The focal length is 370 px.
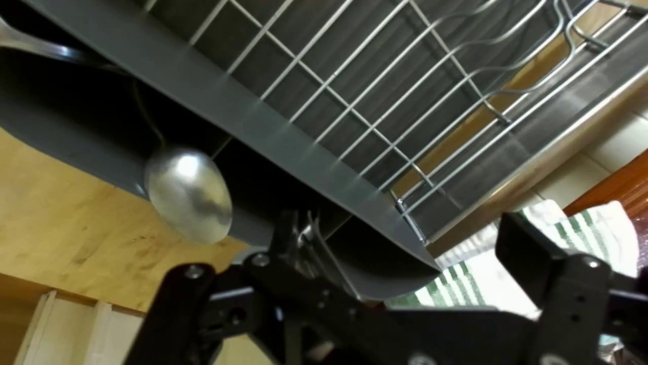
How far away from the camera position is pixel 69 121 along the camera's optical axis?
0.168m

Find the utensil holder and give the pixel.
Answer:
[248, 113]

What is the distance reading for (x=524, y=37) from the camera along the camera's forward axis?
308mm

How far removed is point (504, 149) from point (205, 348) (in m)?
0.297

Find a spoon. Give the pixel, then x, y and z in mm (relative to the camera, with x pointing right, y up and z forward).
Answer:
(190, 197), at (-63, -6, 172)

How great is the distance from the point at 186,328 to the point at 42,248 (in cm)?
37.5

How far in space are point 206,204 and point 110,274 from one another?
30.6 cm

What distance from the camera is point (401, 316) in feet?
0.303

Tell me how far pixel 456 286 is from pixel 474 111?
16.7 cm

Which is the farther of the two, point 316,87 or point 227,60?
point 316,87

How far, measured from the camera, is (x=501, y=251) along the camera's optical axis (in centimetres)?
15.7

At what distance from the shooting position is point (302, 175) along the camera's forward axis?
0.200 m

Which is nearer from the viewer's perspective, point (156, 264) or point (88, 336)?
point (156, 264)

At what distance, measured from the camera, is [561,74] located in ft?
1.034

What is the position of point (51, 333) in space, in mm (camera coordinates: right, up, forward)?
(-1071, -581, 1446)

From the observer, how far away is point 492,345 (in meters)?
0.084

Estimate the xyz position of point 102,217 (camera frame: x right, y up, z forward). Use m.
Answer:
(-0.219, -0.033, 0.362)

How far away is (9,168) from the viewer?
12.21 inches

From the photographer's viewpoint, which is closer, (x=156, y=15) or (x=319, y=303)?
(x=319, y=303)
